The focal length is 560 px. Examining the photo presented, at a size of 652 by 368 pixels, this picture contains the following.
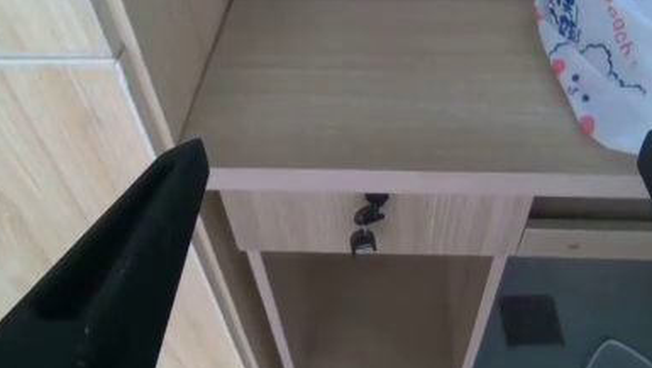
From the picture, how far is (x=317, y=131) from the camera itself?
48.4 cm

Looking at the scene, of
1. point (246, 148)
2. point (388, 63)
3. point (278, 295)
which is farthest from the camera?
point (278, 295)

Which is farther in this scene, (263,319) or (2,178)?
(263,319)

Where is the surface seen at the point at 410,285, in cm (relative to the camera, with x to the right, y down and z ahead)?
(15.6, 18.6, 99.6)

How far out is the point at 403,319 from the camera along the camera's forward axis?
961 mm

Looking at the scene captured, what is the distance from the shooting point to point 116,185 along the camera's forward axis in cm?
48.6

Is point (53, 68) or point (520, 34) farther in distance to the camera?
point (520, 34)

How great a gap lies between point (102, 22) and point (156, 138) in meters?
0.109

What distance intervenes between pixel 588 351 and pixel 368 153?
31.13 inches

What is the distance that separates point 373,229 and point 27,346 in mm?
455

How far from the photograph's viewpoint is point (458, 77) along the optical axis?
20.54 inches

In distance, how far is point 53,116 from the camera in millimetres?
430

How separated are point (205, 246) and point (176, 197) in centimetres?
46.5

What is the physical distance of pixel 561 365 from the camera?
100.0cm

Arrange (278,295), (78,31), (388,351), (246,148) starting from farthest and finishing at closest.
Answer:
(388,351) > (278,295) > (246,148) > (78,31)

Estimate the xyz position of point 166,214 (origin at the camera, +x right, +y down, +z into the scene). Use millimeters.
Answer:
(-29, 6, 107)

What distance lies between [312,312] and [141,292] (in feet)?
2.958

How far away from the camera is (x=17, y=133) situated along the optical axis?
1.465 feet

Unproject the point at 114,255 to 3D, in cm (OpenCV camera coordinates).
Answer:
(-3.6, 1.2, 9.7)

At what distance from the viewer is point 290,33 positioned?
1.892ft

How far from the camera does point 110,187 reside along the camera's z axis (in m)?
0.489

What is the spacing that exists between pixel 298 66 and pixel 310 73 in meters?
0.016

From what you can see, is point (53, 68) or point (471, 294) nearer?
point (53, 68)
